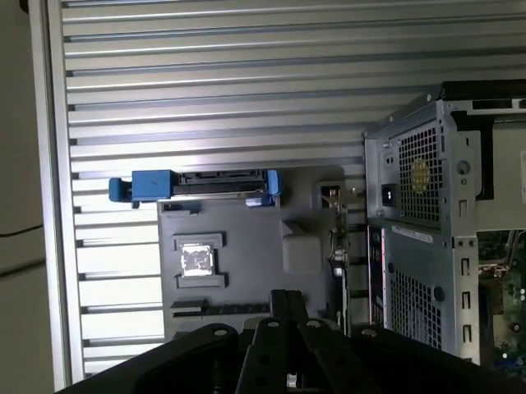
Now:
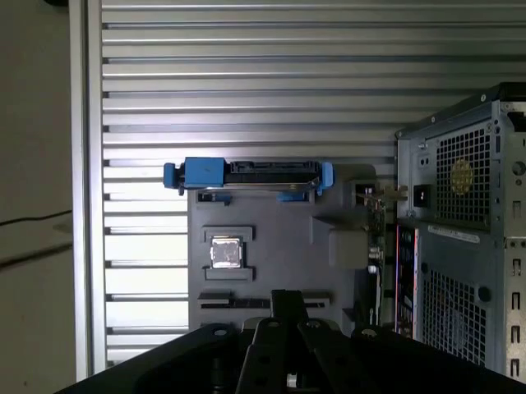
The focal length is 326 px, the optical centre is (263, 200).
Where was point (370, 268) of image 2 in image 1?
[336, 270]
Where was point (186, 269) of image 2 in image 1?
[159, 278]
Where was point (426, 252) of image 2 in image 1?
[392, 252]
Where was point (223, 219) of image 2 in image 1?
[193, 227]
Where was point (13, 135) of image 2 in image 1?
[0, 148]
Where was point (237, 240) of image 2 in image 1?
[207, 248]
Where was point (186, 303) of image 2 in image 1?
[160, 312]
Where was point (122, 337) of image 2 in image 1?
[99, 349]
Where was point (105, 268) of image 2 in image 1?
[79, 280]
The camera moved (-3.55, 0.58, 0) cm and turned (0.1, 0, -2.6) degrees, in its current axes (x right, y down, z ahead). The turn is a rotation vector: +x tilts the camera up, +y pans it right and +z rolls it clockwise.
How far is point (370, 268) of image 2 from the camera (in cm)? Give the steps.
In image 1: (336, 270)
Lens distortion: small
Without the rotation = (336, 270) rotated by (-0.1, 0, 2.6) degrees = (333, 274)
Parallax in x = 333 - 370 = -37 px
Pixels from centre = 333 - 263 = 70 px
Depth = (focal length * move right - pixels from centre * move ahead) / parallax = (326 * (-3.55) - 70 * 0) / (-37) = (-1157.3 - 0) / (-37) = -1157.3 / (-37) = 31.3 cm
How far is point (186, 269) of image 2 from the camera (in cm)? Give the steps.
In image 1: (159, 278)
Lens distortion: small
Without the rotation = (159, 278) rotated by (-0.1, 0, 2.6) degrees = (156, 274)
Parallax in x = 156 - 186 = -30 px
Pixels from centre = 156 - 263 = -107 px
Depth = (focal length * move right - pixels from centre * move ahead) / parallax = (326 * (-3.55) - (-107) * 0) / (-30) = (-1157.3 - 0) / (-30) = -1157.3 / (-30) = 38.6 cm
